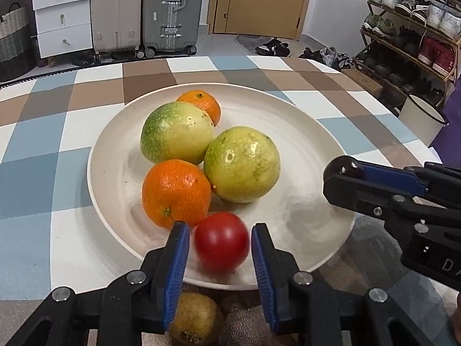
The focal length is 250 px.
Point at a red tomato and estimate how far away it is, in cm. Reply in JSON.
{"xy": [222, 241], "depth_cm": 13.4}
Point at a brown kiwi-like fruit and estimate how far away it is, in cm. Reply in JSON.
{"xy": [196, 314], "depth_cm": 11.4}
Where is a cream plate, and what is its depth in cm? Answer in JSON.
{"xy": [103, 169], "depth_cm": 18.8}
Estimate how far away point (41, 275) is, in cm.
13.4
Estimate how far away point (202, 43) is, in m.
1.921
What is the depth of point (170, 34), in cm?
146.9
